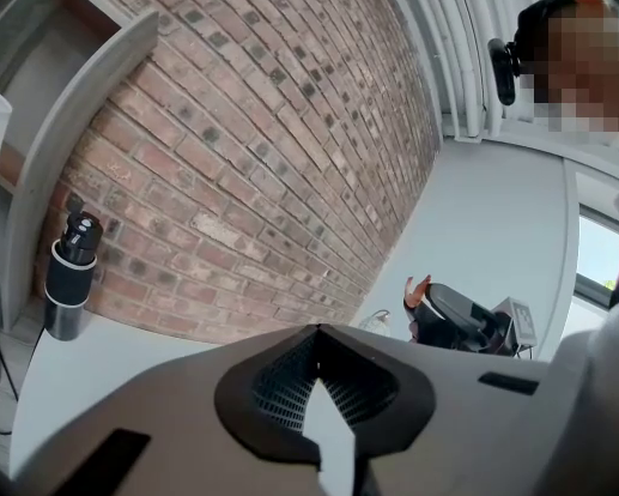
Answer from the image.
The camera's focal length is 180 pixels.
Question: Depth ordering question: the spot at (201, 325) in front of the spot at (178, 175) relative to the camera?
(A) Yes (B) No
Answer: B

Question: Please verify whether the lens is less than 20 centimeters from the spot at (314, 118).
(A) Yes (B) No
Answer: B

Question: What's the camera depth reading for the spot at (366, 96)?
(A) 55.0 centimeters (B) 37.5 centimeters
Answer: A

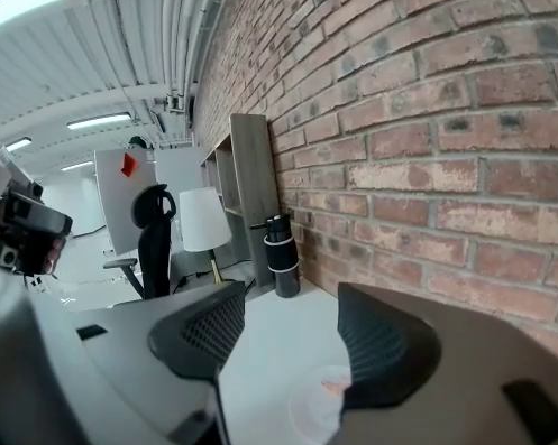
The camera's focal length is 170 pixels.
Question: Depth ordering question: the spot at (295, 293) in front of the spot at (363, 349) relative to the camera?
(A) Yes (B) No
Answer: B

Question: Please verify whether the lens is less than 30 centimeters from the spot at (322, 147).
(A) No (B) Yes
Answer: A

Question: What's the camera depth reading for the spot at (365, 340)?
(A) 10.2 centimeters (B) 6.8 centimeters
Answer: B

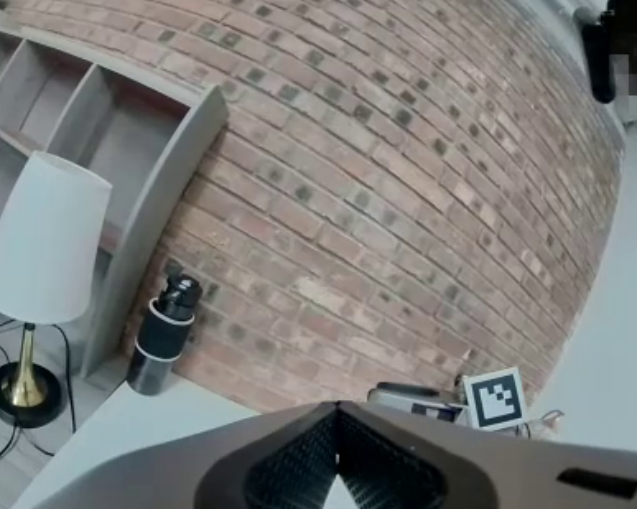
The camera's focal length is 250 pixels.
Question: Depth ordering question: the spot at (344, 126) in front of the spot at (432, 445) relative to the camera?
(A) Yes (B) No
Answer: B

Question: Please verify whether the lens is less than 100 centimeters from the spot at (283, 211).
(A) No (B) Yes
Answer: B

Question: What's the camera depth reading for the spot at (507, 117)?
(A) 41.7 centimeters (B) 86.5 centimeters (C) 124.7 centimeters (D) 60.1 centimeters
Answer: D

